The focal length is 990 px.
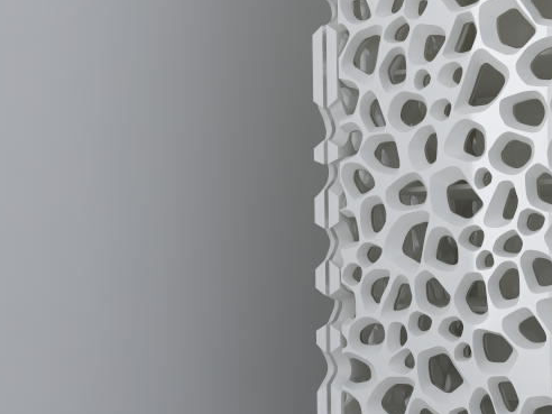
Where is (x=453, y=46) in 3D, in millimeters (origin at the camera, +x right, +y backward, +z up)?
(683, -3859, 613)

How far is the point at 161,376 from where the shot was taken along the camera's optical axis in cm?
484

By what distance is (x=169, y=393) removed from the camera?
4886 millimetres

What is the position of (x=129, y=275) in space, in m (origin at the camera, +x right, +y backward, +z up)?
(-0.69, -4.71, -0.32)

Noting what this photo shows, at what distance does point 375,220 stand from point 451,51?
752mm

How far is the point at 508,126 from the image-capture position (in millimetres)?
3665

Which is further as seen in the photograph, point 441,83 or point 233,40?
point 233,40

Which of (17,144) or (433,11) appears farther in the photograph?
(17,144)

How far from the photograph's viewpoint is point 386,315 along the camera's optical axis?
3.96 metres

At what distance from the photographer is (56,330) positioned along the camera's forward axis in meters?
4.34

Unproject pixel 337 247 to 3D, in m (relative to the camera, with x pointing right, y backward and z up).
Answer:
(0.27, -4.30, -0.18)

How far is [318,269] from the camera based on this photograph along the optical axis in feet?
13.6

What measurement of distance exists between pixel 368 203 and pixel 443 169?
14.7 inches

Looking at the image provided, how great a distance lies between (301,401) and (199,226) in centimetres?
133

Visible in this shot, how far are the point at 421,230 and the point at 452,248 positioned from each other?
282mm

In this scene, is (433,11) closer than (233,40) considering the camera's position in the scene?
Yes

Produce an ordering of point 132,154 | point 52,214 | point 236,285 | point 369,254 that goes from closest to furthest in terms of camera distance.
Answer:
point 369,254, point 52,214, point 132,154, point 236,285

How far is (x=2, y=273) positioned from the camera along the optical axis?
4.14 metres

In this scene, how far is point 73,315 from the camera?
14.5 ft

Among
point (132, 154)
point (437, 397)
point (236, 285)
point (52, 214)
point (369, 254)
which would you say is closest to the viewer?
point (437, 397)

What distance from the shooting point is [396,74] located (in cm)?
413

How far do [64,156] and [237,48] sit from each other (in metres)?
1.38

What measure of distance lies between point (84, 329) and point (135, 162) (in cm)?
84
